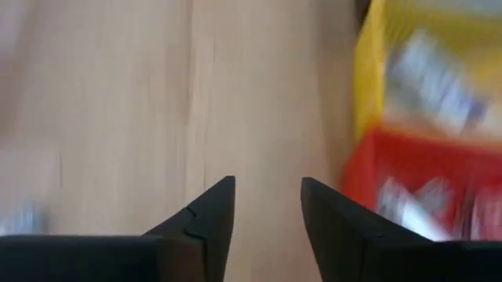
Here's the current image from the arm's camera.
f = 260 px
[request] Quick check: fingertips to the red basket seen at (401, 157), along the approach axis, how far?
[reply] Approximately 64 millimetres
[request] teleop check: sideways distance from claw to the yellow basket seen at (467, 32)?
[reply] Right 170 millimetres
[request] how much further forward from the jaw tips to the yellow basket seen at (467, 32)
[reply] Approximately 131 millimetres
